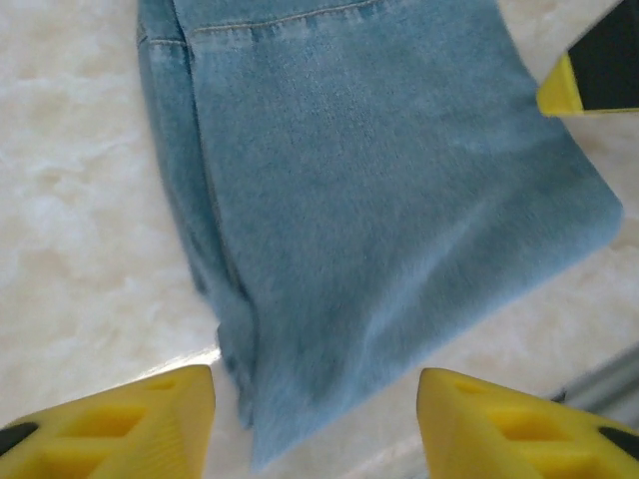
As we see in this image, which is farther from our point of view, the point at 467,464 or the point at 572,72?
the point at 572,72

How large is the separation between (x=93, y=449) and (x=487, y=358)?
10.21 inches

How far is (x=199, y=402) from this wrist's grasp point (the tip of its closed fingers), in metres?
0.027

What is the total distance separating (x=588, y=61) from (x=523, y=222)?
97 millimetres

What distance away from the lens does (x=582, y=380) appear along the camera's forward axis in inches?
10.64

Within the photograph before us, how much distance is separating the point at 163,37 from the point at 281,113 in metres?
0.088

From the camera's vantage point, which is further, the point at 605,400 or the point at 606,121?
the point at 606,121

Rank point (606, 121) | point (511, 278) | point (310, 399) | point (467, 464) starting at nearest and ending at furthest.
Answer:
1. point (467, 464)
2. point (310, 399)
3. point (511, 278)
4. point (606, 121)

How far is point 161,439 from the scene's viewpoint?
0.209 feet

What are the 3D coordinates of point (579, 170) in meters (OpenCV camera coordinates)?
(0.188, -0.051, 0.274)

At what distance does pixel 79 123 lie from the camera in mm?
261

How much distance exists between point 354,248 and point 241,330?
0.260 ft

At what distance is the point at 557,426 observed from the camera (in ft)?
0.214

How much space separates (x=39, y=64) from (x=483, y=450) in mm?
336

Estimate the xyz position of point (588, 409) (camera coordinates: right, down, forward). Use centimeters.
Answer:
(18.7, 11.3, 26.4)

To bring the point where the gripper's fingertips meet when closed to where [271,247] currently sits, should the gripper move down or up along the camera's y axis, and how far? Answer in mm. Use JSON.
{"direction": "up", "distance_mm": 31}

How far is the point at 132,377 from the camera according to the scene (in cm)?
22.7

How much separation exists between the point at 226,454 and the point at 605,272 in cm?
29.9

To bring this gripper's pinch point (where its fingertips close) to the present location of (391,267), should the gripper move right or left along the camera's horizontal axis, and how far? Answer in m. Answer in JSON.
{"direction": "right", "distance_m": 0.045}

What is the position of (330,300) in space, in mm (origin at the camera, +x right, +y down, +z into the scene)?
(10, 32, 220)

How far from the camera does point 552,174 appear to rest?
10.67 inches

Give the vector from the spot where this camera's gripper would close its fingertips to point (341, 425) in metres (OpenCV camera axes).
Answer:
(0.017, 0.077, 0.145)

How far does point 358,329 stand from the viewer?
216mm

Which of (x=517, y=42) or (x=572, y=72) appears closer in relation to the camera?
(x=572, y=72)

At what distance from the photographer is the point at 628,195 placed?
1.044 ft

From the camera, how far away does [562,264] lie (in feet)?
0.854

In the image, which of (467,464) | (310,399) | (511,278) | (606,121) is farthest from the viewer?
(606,121)
